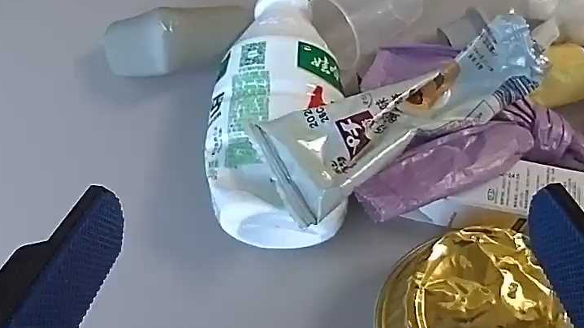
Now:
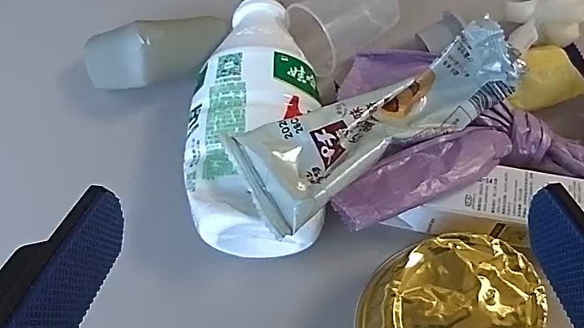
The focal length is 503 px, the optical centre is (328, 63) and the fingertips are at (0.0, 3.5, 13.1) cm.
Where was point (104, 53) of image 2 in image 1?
[125, 39]
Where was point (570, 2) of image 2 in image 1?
out of view
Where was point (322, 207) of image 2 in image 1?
[346, 197]
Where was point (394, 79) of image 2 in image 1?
[418, 72]
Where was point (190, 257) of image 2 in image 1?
[209, 247]
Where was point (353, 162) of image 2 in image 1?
[378, 153]
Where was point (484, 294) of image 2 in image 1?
[506, 288]
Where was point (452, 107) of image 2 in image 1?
[476, 101]
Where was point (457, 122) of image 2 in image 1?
[481, 116]
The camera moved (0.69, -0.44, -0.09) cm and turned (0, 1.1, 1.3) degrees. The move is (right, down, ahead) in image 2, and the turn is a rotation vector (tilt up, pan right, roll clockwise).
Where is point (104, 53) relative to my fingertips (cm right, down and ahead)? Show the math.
In image 1: (125, 39)
Lens distortion: too large to triangulate
Depth by eye ≈ 24.5 cm
Right of the camera ≈ -11.8 cm
Down from the camera ≈ -0.5 cm
Offset = (right, down, depth) - fingertips = (-11.8, -0.5, 24.5) - (0.0, 3.5, 13.1) = (-11.8, -4.0, 11.4) cm
Between the fingers? no
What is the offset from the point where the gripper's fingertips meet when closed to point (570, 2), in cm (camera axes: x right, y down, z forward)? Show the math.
In image 1: out of view, so can't triangulate
Depth by eye ≈ 27.2 cm
Right of the camera ≈ 14.3 cm
Down from the camera ≈ -3.6 cm
Offset = (right, down, depth) - fingertips = (14.3, -3.6, 27.2) - (0.0, 3.5, 13.1) = (14.3, -7.1, 14.1) cm
Between the fingers? no
